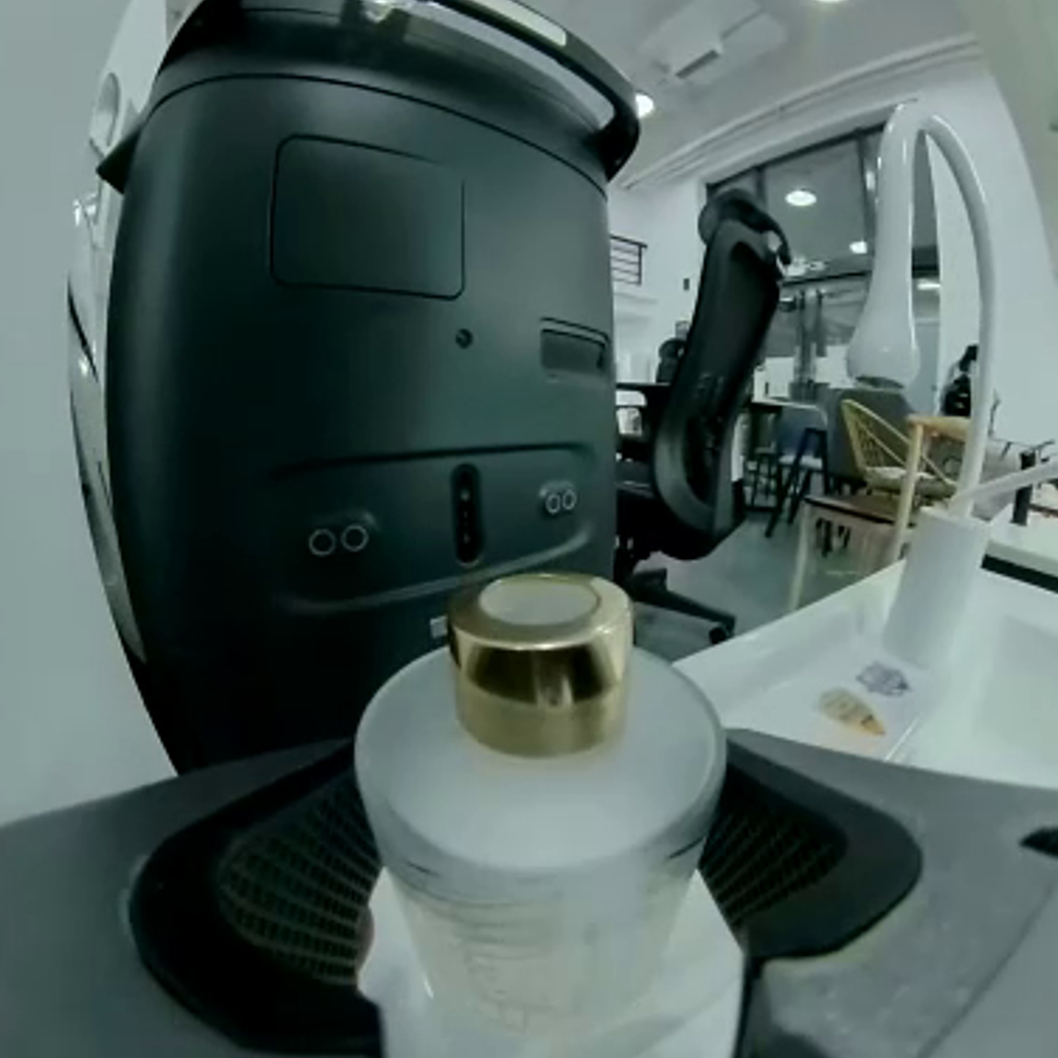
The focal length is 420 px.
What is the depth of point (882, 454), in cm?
135.0
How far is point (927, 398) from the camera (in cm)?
326.5
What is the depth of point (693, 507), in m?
0.869
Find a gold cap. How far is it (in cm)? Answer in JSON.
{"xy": [541, 648], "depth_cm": 5.4}
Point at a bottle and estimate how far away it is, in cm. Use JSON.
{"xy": [541, 766], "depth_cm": 5.8}
